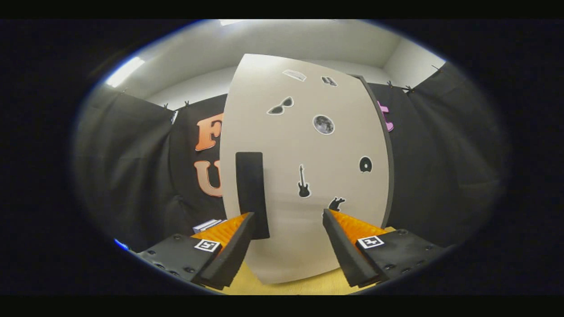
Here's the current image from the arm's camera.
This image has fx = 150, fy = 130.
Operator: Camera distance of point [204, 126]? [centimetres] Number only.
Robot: 101.3
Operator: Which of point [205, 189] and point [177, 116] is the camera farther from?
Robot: point [177, 116]
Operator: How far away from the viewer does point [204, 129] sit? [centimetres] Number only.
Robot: 100.9
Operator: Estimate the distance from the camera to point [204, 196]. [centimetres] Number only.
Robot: 93.6
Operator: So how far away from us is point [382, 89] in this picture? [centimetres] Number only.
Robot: 77.1
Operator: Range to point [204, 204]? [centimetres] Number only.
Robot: 92.3
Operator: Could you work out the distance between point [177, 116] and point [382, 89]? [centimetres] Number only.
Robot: 178.5
